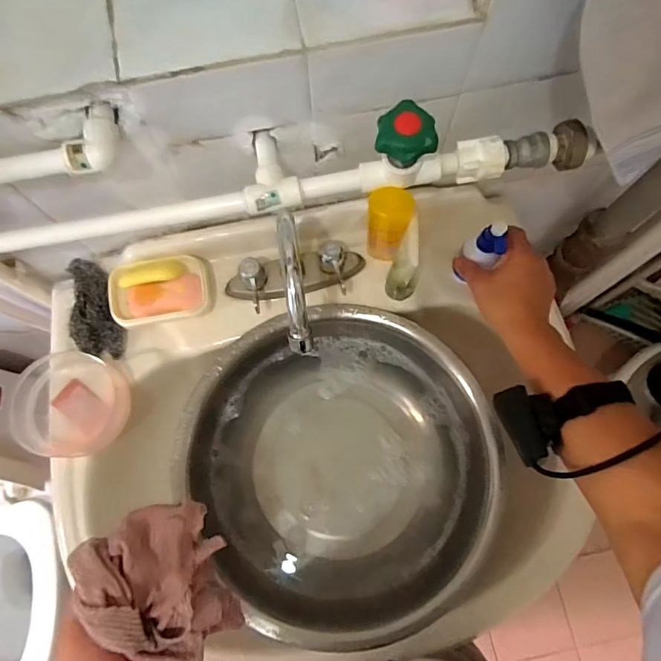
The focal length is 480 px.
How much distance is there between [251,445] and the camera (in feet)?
2.129

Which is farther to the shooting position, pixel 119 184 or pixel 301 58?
pixel 119 184

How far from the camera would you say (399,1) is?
1.316 feet

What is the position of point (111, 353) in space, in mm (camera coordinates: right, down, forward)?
(-277, 30, 607)

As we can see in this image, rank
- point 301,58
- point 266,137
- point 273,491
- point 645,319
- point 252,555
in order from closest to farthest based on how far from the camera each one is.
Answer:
point 301,58 → point 266,137 → point 252,555 → point 273,491 → point 645,319

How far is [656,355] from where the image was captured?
111.8cm

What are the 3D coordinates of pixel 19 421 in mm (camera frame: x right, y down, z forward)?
(-368, 108, 567)

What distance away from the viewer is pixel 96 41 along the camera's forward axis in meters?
0.391

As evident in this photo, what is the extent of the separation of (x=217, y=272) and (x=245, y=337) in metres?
0.103

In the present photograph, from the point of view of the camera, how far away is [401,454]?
0.627m

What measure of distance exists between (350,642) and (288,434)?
0.255 metres

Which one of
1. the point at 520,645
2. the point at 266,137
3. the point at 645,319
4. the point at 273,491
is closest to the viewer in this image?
the point at 266,137

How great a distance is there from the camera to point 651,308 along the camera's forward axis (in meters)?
1.405

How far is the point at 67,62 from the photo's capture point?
1.273 ft

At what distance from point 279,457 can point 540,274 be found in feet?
1.316

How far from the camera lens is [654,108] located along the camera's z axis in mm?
389

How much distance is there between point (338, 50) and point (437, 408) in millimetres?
435

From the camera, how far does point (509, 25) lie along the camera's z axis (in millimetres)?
412

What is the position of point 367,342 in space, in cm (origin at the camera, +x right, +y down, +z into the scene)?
(5.1, 1.7, 66.1)

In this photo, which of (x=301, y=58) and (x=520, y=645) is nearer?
(x=301, y=58)

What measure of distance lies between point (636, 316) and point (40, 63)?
5.079 ft

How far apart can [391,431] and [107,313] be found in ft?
1.305

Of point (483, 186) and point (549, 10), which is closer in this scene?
point (549, 10)
